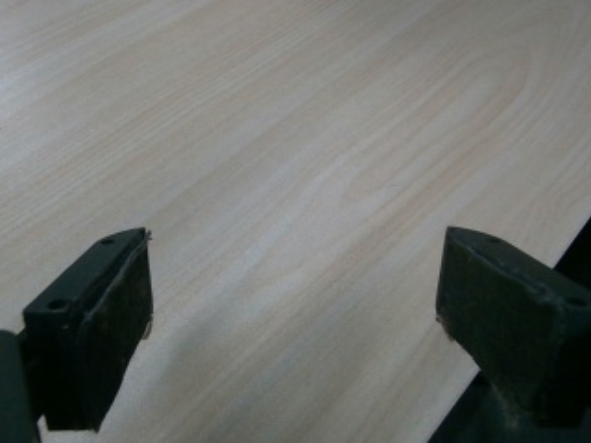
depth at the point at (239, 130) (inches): 6
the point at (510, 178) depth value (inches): 6
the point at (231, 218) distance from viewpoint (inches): 5
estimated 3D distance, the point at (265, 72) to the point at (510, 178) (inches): 4
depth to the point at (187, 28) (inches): 7
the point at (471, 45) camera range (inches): 8
